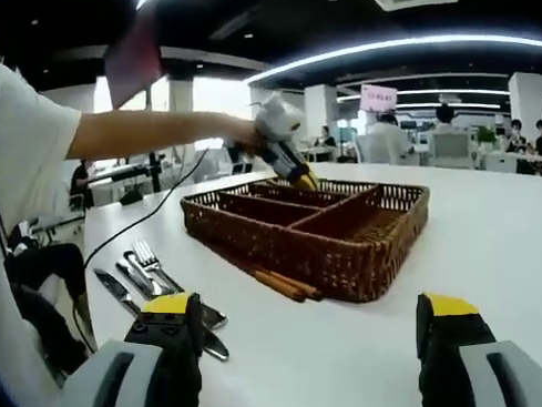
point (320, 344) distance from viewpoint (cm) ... 13.8
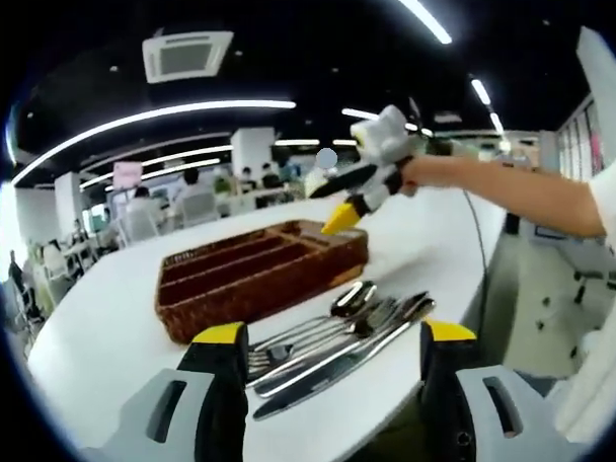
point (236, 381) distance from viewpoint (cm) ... 6.7
